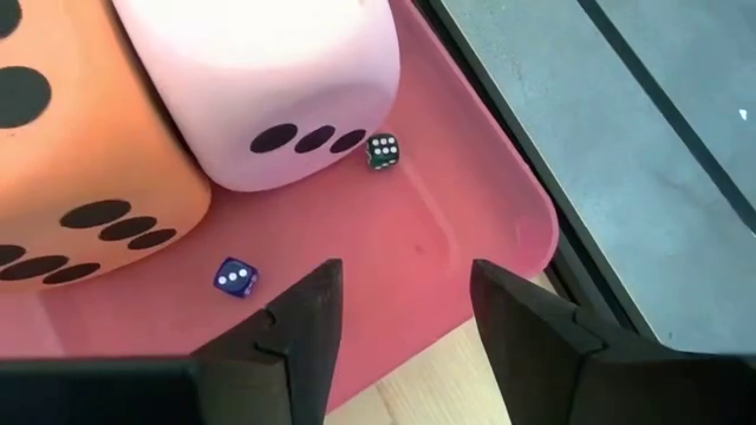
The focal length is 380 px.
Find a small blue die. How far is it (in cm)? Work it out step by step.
Location: (238, 275)
Edges: (218, 269), (252, 286)
Apparent size = √((252 - 218)² + (286 - 269)²) = 38 px
Real size ≈ 1.6 cm
Distance = focal length × real size / apparent size = 380 × 1.6 / 38 = 16.0 cm
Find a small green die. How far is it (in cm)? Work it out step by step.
Location: (382, 143)
Edges: (367, 153), (398, 148)
Apparent size = √((398 - 367)² + (153 - 148)²) = 31 px
Real size ≈ 1.6 cm
Distance = focal length × real size / apparent size = 380 × 1.6 / 31 = 19.6 cm
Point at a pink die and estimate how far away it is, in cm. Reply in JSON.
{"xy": [274, 71], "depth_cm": 11.6}
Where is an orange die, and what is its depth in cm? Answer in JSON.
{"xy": [106, 189], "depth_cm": 11.4}
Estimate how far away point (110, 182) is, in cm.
11.4
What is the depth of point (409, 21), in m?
0.215
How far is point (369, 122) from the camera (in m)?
0.165
